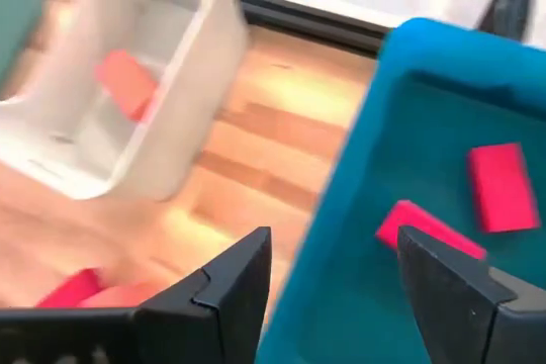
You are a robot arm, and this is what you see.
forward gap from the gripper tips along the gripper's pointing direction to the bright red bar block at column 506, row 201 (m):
0.110
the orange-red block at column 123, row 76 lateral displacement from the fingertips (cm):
16.7 to the left
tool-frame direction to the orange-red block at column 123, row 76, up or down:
up
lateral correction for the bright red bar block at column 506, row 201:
right
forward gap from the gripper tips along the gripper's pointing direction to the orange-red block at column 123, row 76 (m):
0.196
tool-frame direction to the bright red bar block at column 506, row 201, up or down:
down
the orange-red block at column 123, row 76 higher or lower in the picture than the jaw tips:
higher
